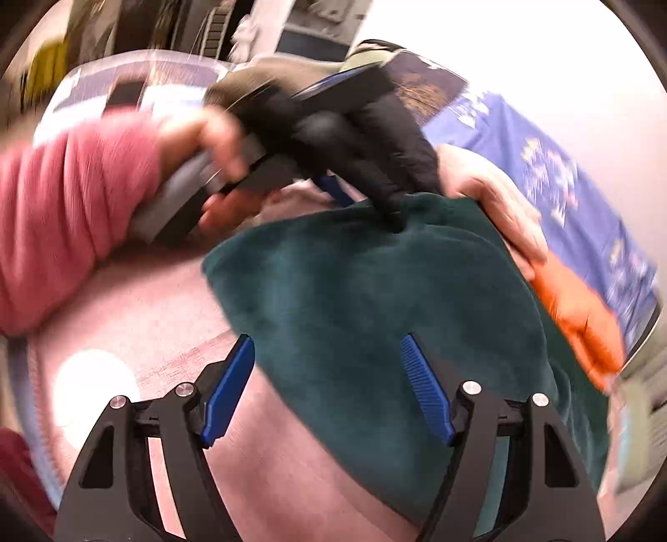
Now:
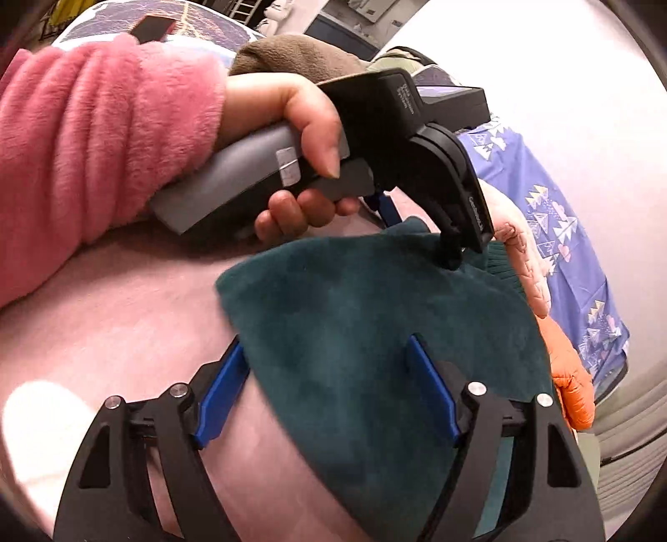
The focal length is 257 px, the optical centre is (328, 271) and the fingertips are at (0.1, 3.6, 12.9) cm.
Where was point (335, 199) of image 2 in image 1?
[264, 192]
